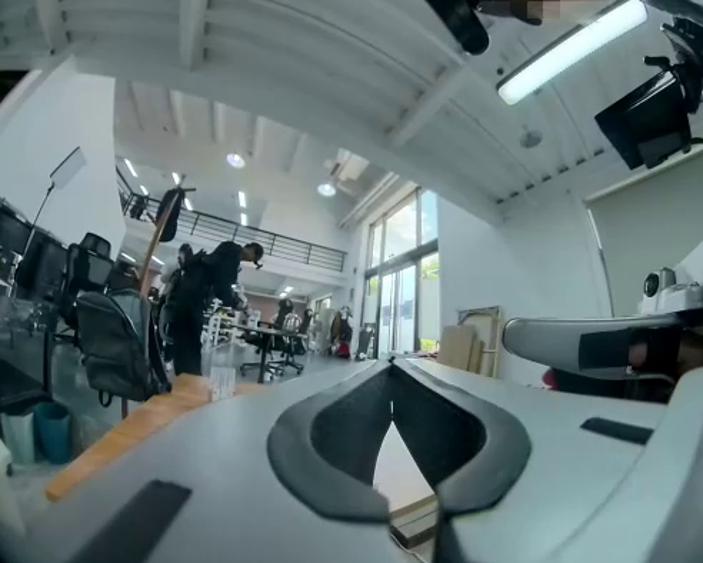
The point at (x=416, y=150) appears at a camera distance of 1.88m.
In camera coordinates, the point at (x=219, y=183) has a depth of 5.12m.
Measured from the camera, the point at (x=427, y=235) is 4.27m away.
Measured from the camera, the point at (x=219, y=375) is 0.76m away.
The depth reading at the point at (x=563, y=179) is 1.65m.
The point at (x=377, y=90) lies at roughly 1.37m from the camera.
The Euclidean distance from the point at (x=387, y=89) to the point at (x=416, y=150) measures 0.70m.
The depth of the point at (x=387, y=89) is 1.35m.
